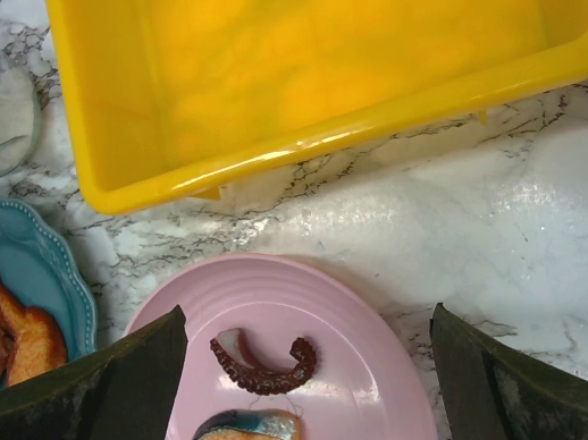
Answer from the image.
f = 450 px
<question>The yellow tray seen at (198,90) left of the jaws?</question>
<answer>Yep</answer>
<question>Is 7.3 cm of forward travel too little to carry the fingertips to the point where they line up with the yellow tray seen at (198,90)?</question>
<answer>Yep</answer>
